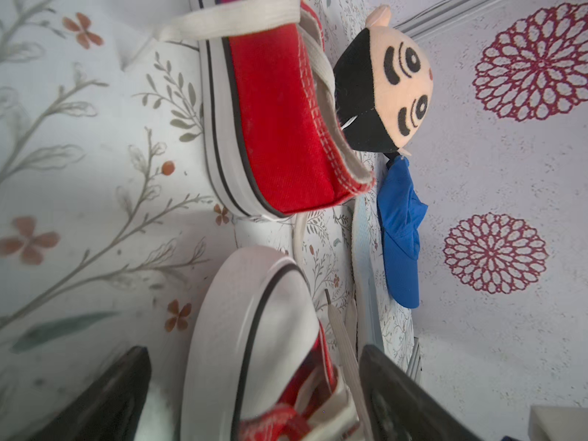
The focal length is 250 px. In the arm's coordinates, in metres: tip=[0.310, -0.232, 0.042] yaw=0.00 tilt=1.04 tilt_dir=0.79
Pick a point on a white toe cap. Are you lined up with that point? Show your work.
White toe cap: at (282, 328)
Where the gripper would land if it went straight down: (260, 357)
Offset right in the image ≈ 0.011 m
Offset up in the image ≈ 0.008 m
Image right, in the arm's axes = (cos(yaw), sin(yaw)) = (cos(0.00), sin(0.00)) = (1.000, 0.000)
Image up, in the arm's axes = (-sin(yaw), cos(yaw)) = (0.000, 1.000)
Move = offset right × image right + offset up × image up = 0.011 × (1.000, 0.000) + 0.008 × (0.000, 1.000) = (0.011, 0.008) m
New position = tip + move = (0.310, -0.232) + (0.011, 0.008) = (0.321, -0.224) m
Length of the move = √(0.011² + 0.008²) = 0.014 m
Lined up (within 0.02 m)? 0.014 < 0.02, so yes
